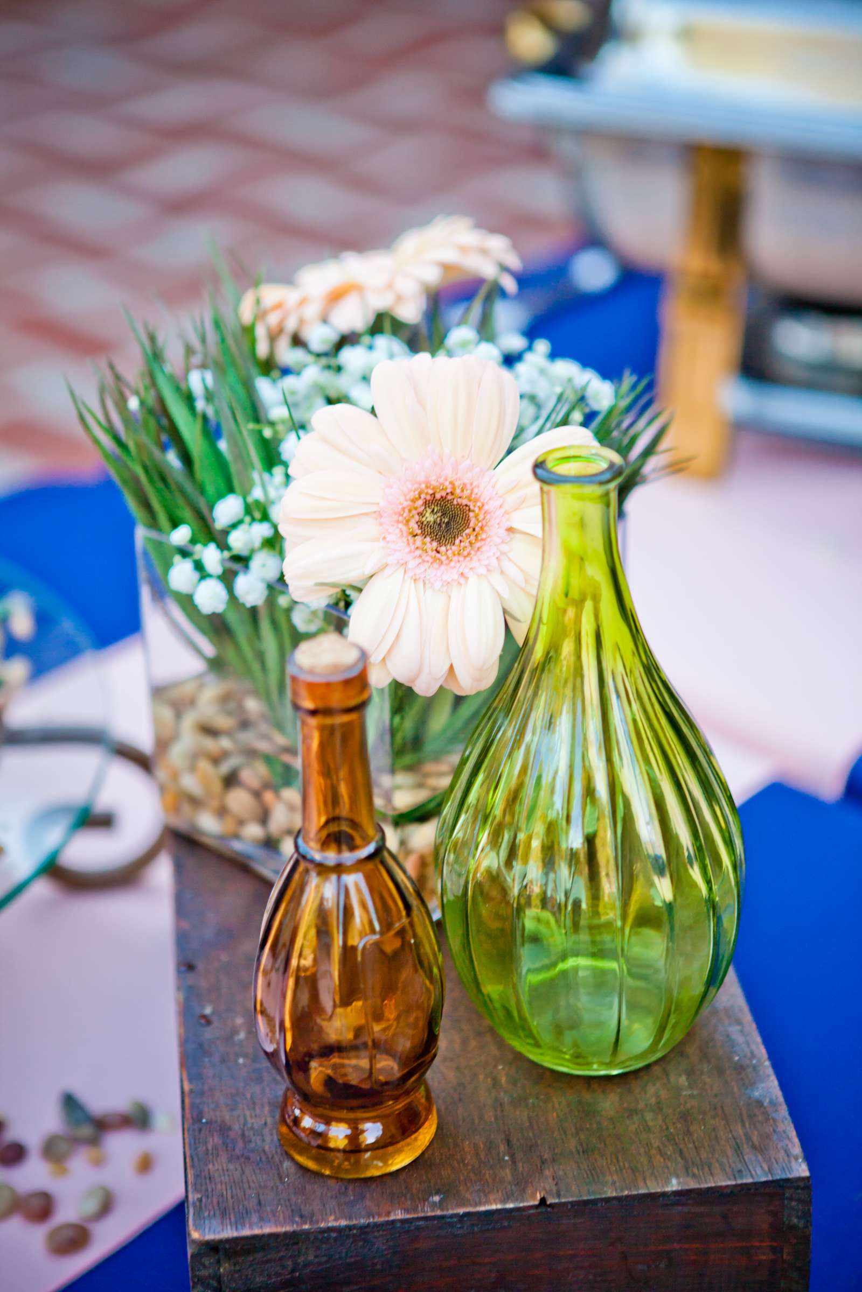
Taking depth into account, the wooden stand leg near (703, 313) and the clear square glass vase near (258, 724) are 73.1 cm apart.
The camera depth at the green glass vase near (587, 818) is 53.2 cm.
Comparing the amber glass bottle and the wooden stand leg, the more distant object is the wooden stand leg.
Measured from the camera, the clear square glass vase near (258, 724) is 64.8 cm away.
Between the spot at pixel (781, 397) and the spot at pixel (449, 377), the one lying at greater depth is the spot at pixel (781, 397).
